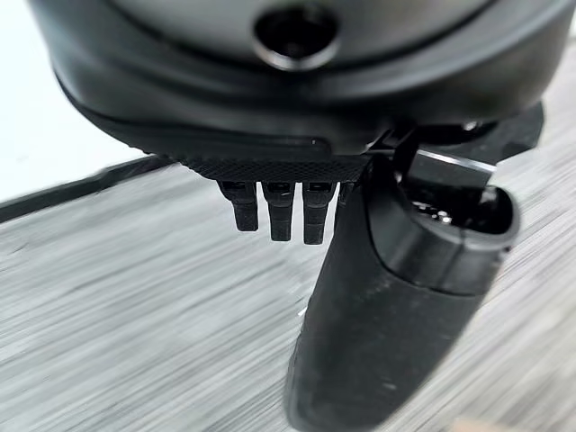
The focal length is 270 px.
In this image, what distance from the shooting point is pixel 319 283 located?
87 mm

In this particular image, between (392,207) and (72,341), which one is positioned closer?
(392,207)

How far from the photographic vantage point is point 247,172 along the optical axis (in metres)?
0.094

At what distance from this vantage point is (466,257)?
0.053 metres

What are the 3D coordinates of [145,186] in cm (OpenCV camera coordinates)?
(-31.4, -7.9, 55.9)

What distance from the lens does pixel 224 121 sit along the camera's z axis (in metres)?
0.053

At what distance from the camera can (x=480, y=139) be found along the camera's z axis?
0.058 m

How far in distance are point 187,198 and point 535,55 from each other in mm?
590

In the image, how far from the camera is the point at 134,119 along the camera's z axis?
56 mm

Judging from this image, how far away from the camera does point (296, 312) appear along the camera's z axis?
53.8 cm

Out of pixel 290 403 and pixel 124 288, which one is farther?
pixel 124 288

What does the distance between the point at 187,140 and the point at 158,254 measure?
53.3 centimetres

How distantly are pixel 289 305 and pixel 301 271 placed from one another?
0.236 feet

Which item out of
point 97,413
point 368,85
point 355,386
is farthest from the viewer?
point 97,413

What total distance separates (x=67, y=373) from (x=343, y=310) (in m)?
0.586

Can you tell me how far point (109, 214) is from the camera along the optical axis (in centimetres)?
53.1

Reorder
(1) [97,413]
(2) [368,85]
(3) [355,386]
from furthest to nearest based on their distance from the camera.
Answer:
(1) [97,413], (3) [355,386], (2) [368,85]

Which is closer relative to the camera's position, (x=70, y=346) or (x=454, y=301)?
(x=454, y=301)

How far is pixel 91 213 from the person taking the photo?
52.5cm

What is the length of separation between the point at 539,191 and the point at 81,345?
1.099 meters

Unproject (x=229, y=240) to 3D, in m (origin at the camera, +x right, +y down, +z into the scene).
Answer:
(-0.145, 0.031, 0.558)

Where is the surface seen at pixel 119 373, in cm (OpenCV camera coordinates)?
(-30.3, 24.9, 46.0)

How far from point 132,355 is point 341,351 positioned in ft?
1.725
